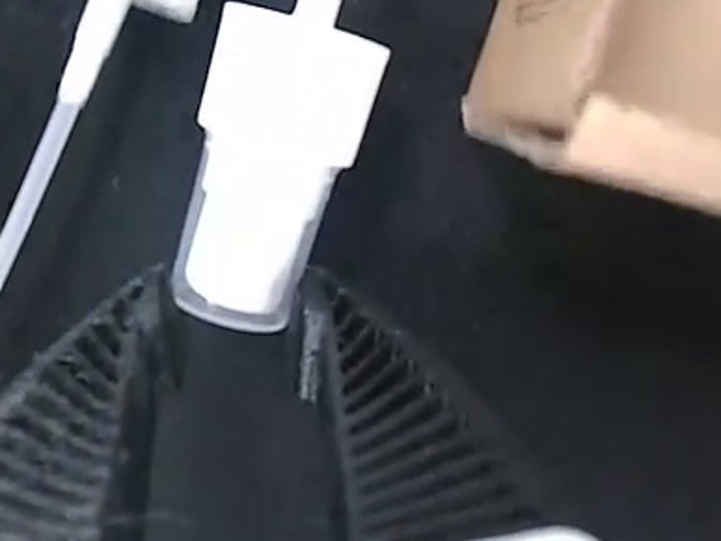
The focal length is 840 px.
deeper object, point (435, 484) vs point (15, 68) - Point (15, 68).
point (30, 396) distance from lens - 0.099 meters.
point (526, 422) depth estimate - 0.150 meters.
